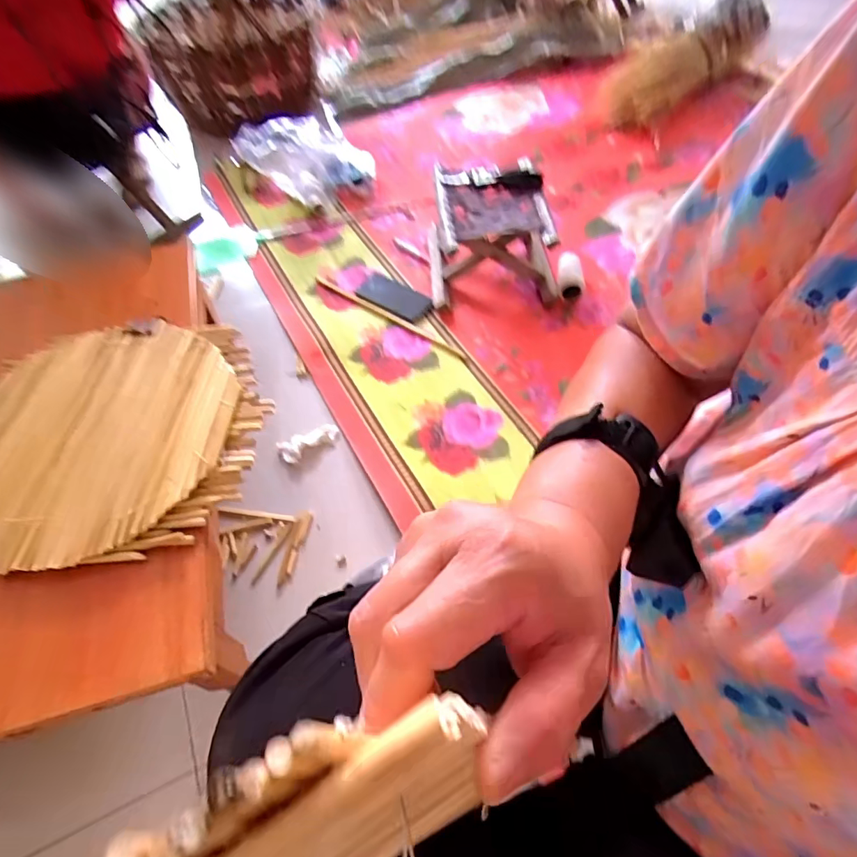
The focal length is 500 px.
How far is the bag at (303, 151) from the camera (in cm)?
119.7
